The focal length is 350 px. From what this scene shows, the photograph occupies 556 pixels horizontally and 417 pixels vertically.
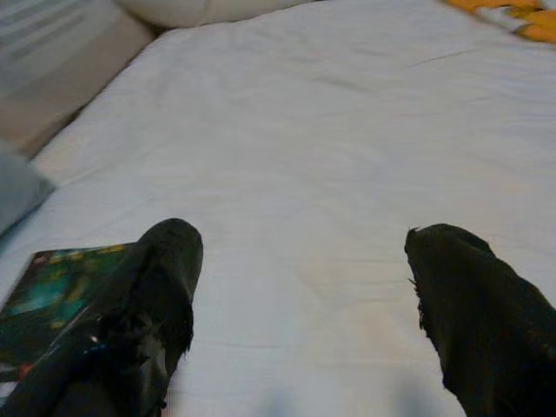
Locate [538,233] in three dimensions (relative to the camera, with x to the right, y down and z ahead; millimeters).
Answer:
(189, 19, 253)

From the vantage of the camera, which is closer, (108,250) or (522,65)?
(108,250)

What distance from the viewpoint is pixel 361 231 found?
0.283m

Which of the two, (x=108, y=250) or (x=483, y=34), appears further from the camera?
(x=483, y=34)

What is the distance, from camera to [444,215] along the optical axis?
11.07 inches

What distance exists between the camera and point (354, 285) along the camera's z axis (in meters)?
0.245

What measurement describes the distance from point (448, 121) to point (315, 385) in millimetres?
316

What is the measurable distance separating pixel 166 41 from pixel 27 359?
82.0cm

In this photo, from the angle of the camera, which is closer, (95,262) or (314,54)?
(95,262)

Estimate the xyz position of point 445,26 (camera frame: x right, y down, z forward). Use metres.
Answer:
(0.293, -0.314, 0.609)

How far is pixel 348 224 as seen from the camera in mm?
291

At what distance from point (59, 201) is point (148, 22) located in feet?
2.446

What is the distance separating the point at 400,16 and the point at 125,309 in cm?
79.6

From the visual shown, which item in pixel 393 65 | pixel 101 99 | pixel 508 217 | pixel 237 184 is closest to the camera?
pixel 508 217

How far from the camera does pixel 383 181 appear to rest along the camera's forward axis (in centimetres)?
32.6

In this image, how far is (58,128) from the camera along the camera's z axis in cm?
55.4

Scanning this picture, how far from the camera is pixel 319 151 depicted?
382 mm

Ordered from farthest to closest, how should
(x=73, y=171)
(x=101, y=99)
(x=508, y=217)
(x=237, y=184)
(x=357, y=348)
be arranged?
(x=101, y=99) → (x=73, y=171) → (x=237, y=184) → (x=508, y=217) → (x=357, y=348)

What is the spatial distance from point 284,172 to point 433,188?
0.466 ft

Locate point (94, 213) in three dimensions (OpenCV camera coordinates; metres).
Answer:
(-0.186, 0.006, 0.359)

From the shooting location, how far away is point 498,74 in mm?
447

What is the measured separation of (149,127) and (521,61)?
1.674 ft

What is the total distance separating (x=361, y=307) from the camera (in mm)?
231
